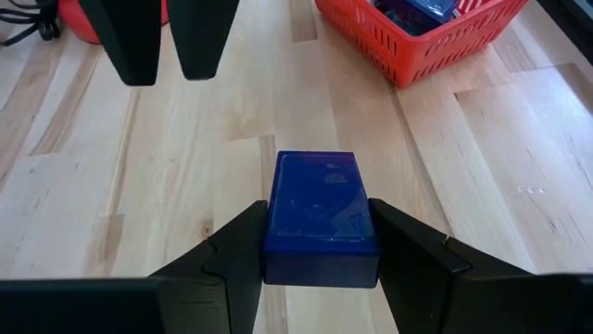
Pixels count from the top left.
| point-to-point distance the navy block located at [321, 215]–the spot at pixel [578, 51] (centimeters) | 25.3 |
| camera proximity the spot at pixel [235, 233] vs the spot at pixel [578, 51] | spot at pixel [235, 233] |
| the spot at pixel [303, 100] distance from viewpoint (centimeters) | 23.5 |
